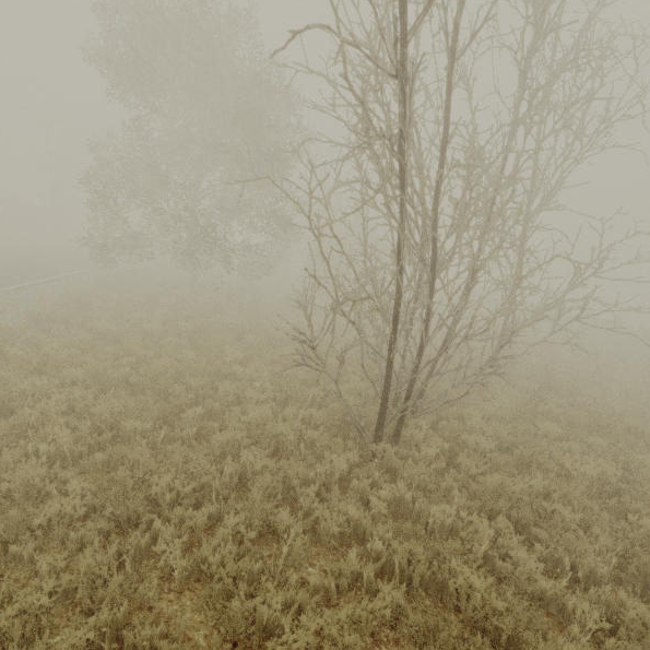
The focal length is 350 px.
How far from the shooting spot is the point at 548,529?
5398 millimetres

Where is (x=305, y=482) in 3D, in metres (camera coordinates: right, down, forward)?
(-0.33, 2.60, 5.80)

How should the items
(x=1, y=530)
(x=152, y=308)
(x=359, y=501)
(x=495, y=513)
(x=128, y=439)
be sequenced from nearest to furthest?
(x=1, y=530), (x=359, y=501), (x=495, y=513), (x=128, y=439), (x=152, y=308)

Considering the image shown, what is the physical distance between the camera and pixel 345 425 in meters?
7.09

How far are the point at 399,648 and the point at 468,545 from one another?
4.96 ft

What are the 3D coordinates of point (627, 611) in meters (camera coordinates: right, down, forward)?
(3.35, 3.18, 4.01)

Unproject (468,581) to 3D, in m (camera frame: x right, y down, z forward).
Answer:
(1.60, 2.88, 4.00)

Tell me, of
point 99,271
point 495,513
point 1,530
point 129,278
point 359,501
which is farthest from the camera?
point 99,271

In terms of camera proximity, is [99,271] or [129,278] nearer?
[129,278]

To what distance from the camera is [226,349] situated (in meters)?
10.3

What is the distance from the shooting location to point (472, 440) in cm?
712

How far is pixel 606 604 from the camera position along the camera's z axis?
4.35 m

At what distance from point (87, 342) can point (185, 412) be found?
11.9 ft

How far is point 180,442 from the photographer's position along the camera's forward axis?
585 centimetres

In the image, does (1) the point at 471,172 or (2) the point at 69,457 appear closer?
(2) the point at 69,457

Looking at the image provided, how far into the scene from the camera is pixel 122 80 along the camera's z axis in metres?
15.3

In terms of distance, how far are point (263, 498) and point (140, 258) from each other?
17599mm

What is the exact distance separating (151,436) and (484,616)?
5442 millimetres

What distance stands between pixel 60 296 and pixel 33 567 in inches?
516

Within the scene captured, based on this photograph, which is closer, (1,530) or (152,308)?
(1,530)

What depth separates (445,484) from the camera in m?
6.25

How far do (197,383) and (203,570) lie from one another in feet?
15.6
